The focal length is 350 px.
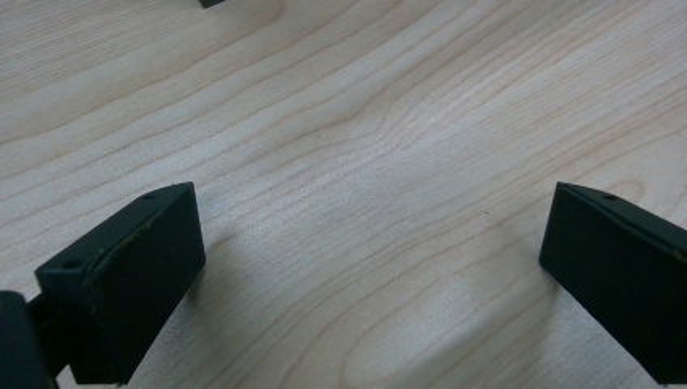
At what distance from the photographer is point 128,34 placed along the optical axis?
11.5cm

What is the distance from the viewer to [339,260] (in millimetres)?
85

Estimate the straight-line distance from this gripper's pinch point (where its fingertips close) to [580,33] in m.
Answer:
0.095

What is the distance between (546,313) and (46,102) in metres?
0.147

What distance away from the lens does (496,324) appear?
0.079 meters

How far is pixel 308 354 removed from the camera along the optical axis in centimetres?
7.6

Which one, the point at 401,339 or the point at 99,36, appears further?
the point at 99,36

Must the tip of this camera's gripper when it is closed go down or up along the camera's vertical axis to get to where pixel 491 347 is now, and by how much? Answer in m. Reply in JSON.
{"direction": "down", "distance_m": 0.026}

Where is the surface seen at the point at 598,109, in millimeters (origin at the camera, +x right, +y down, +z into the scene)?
(77, -26, 105)

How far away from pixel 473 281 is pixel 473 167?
1.22 inches

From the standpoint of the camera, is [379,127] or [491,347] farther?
[379,127]

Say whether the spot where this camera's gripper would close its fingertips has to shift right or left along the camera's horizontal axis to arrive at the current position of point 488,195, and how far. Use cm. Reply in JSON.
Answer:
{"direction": "right", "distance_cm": 2.9}

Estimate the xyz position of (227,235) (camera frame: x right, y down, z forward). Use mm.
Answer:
(-29, 10, 87)

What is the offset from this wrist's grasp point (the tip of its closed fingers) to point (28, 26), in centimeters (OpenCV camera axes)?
(-11.4, -6.3, 0.3)

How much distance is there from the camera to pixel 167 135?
99mm

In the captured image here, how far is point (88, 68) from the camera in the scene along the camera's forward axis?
109mm

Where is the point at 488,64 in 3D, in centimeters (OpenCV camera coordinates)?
(4.6, -4.2, 11.2)

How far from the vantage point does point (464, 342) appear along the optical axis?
0.077 m

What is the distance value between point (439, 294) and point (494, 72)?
0.073 meters

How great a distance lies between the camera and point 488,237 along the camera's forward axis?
3.45 inches

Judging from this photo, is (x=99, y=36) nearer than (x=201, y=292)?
No

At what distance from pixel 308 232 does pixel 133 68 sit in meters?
0.078

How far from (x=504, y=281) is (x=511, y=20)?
0.091m

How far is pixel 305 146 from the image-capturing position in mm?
98
